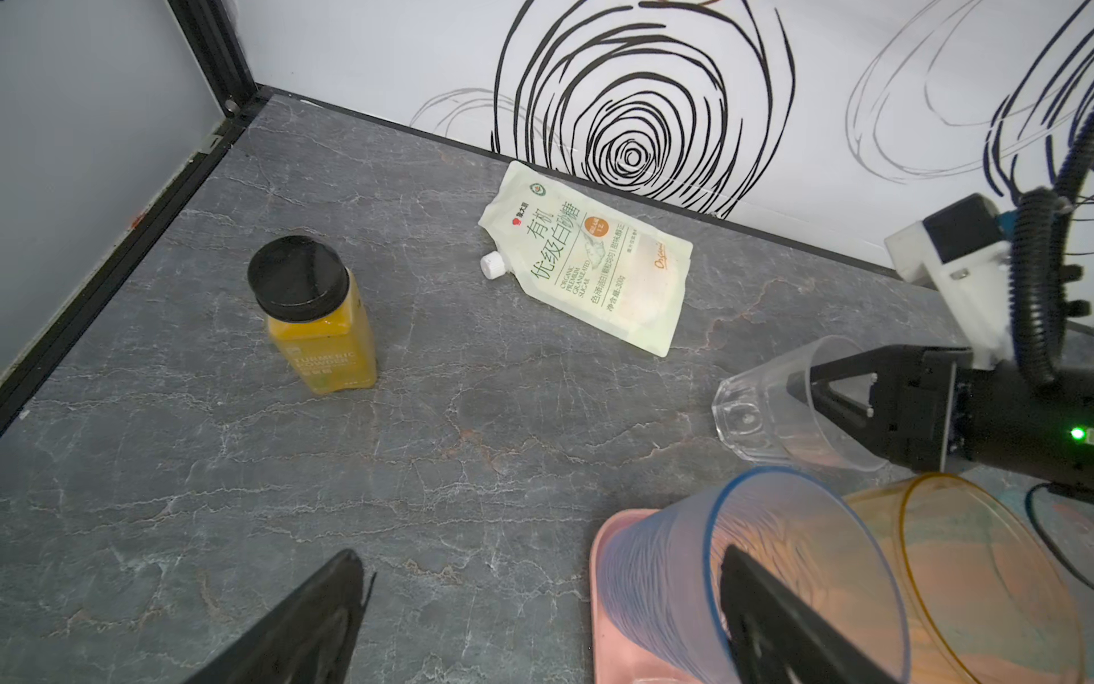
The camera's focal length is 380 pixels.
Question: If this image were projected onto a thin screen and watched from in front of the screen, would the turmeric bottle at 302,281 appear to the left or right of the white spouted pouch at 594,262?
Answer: left

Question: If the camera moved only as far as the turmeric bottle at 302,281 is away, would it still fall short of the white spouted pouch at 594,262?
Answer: yes

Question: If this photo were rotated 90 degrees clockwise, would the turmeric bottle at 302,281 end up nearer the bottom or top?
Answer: top

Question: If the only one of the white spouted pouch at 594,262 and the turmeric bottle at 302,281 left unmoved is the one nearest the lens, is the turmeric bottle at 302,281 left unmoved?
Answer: yes

